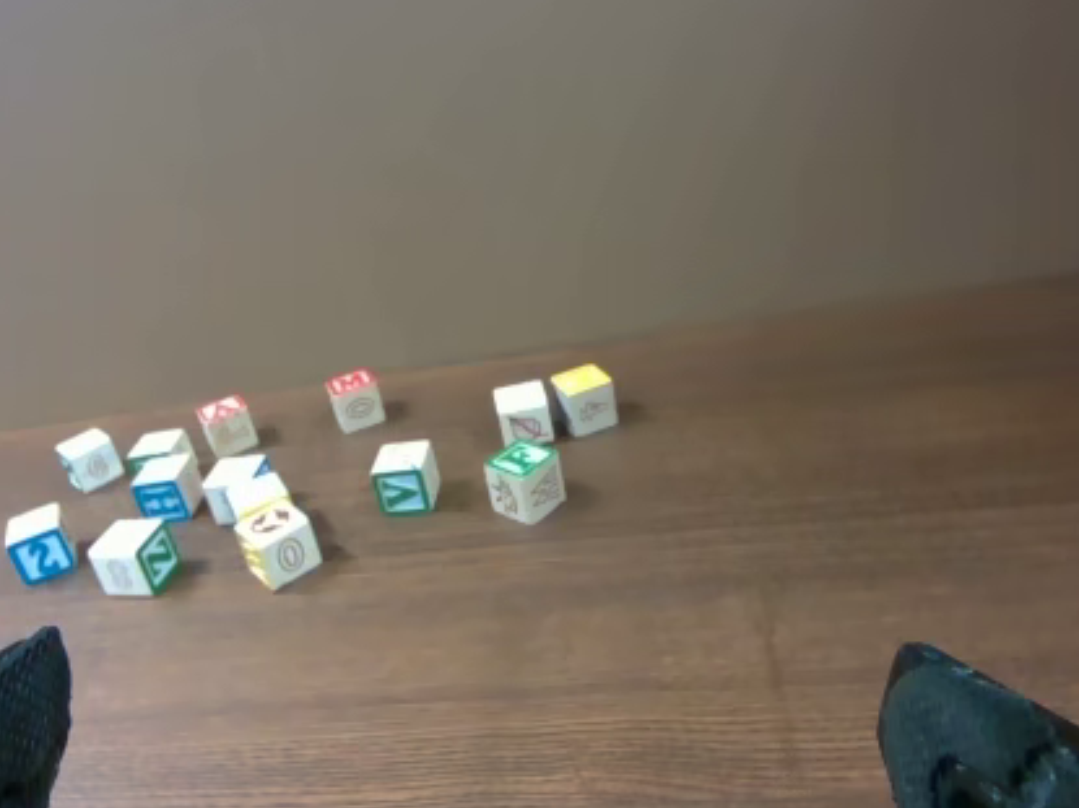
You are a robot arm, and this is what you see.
From the image, the width of the pale cube at [279, 536] is estimated at 3.4 cm.
For the football cube at [133, 554], the width is 4.4 cm.
The estimated width of the green-faced cube at [521, 471] is 3.9 cm.
